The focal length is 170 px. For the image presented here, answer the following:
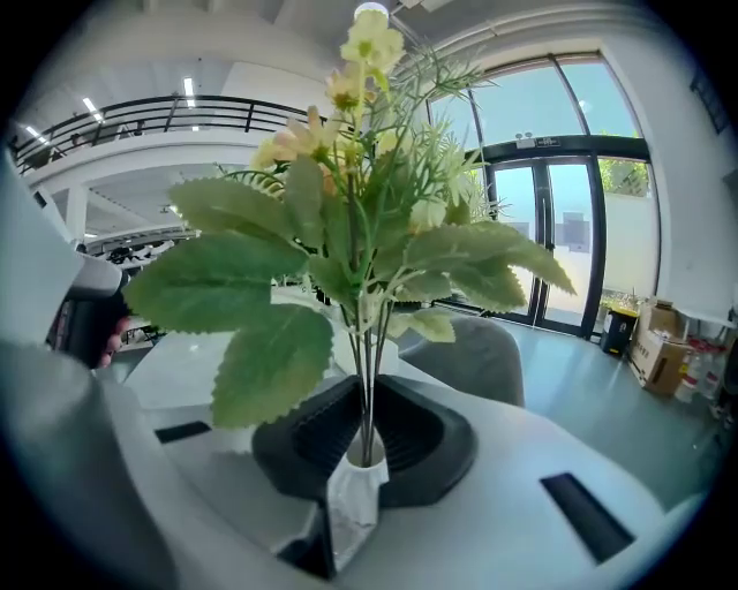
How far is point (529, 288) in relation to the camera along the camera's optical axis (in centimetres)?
205.8

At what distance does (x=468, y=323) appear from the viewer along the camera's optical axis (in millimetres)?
515

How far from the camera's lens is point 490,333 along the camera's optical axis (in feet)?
1.466

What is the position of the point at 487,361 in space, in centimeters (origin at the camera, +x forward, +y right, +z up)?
(42.0, 33.6, -20.3)

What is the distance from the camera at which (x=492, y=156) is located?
1.997 meters

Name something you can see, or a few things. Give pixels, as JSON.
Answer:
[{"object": "small white ribbed vase", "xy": [355, 494]}, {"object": "thin green stems", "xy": [368, 379]}]

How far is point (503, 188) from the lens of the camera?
2077 millimetres

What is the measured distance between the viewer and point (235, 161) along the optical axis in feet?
5.822

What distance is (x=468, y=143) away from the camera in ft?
7.355

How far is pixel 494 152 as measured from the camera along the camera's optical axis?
1.961 meters

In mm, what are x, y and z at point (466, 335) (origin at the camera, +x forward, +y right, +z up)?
(506, 312, -147)
